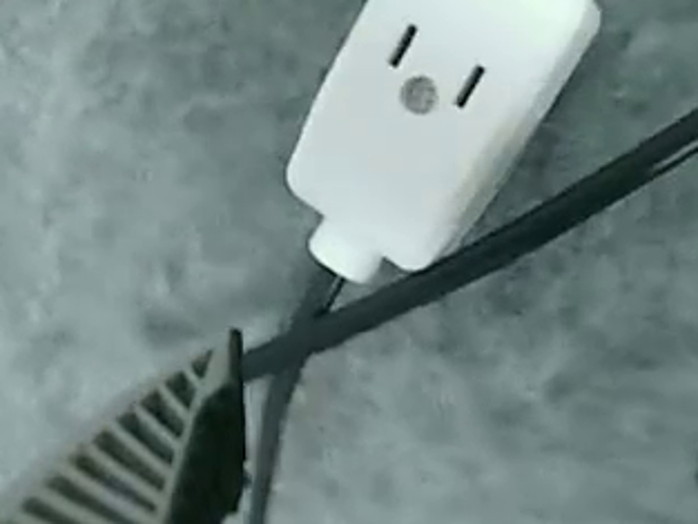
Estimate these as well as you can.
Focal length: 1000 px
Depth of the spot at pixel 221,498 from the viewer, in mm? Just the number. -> 114
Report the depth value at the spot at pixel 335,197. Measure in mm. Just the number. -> 160
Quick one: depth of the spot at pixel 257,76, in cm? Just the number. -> 18.3
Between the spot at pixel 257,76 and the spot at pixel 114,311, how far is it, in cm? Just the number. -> 5.6
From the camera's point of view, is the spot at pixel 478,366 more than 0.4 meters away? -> no
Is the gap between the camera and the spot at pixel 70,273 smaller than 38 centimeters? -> yes
